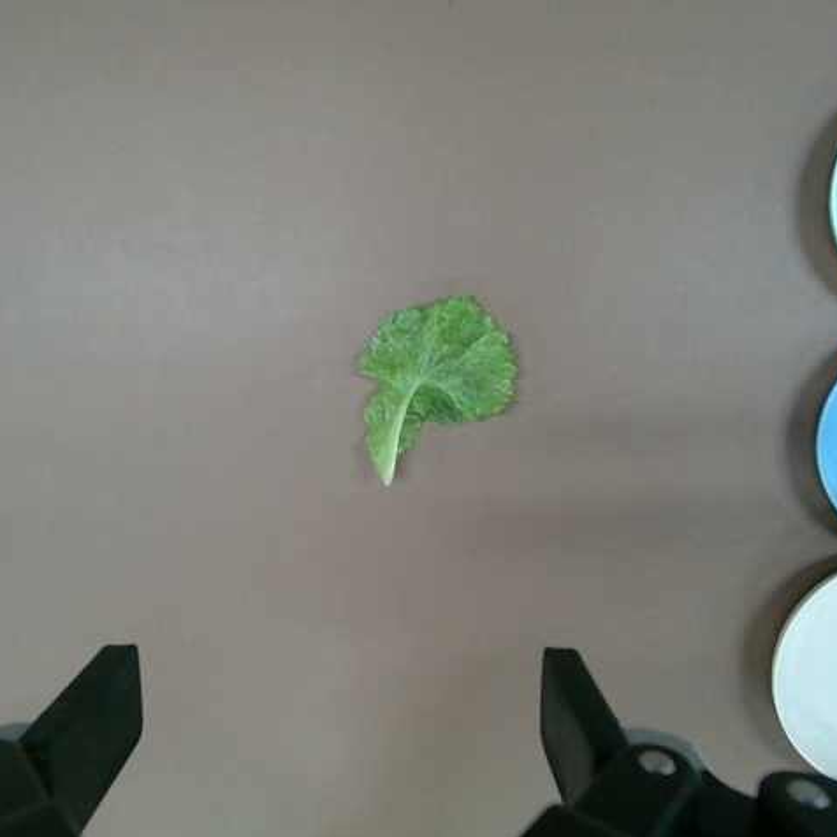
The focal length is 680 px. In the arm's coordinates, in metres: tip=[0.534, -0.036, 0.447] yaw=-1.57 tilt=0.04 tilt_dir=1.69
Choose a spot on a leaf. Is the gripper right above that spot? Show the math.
Leaf: at (438, 359)
Spot straight below the gripper: (393, 454)
Error right in the image ≈ 0.040 m
Error up in the image ≈ 0.081 m
Image right, in the arm's axes = (cos(yaw), sin(yaw)) = (cos(-1.57), sin(-1.57)) = (0.001, -1.000)
Image up, in the arm's axes = (-sin(yaw), cos(yaw)) = (1.000, 0.001)
Move = error right * image right + error up * image up = 0.040 * (0.001, -1.000) + 0.081 * (1.000, 0.001) = (0.081, -0.040) m
New position = tip + move = (0.534, -0.036) + (0.081, -0.040) = (0.615, -0.076) m
Distance to move = sqrt(0.081^2 + (-0.040)^2) = 0.090 m
Lined up (within 0.02 m)? 0.090 >= 0.02, so no
